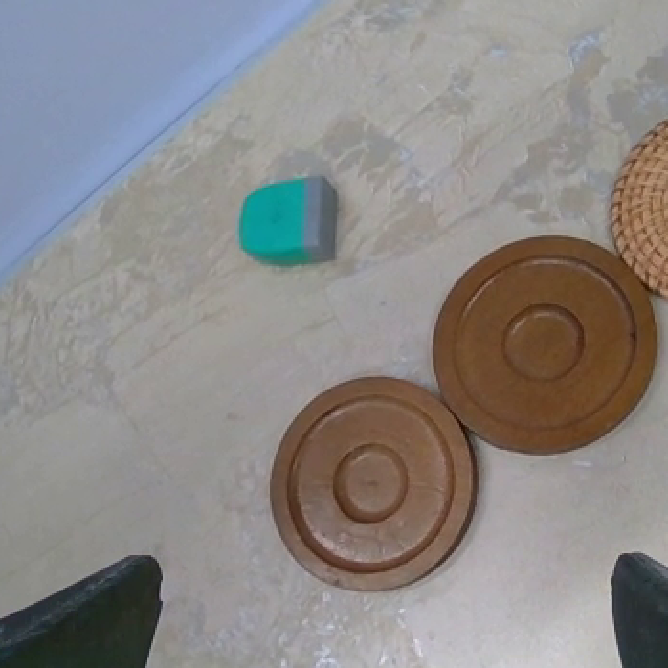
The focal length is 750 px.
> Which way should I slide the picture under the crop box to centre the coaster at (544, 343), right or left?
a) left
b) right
a
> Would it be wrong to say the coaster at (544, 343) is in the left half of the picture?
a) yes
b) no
a
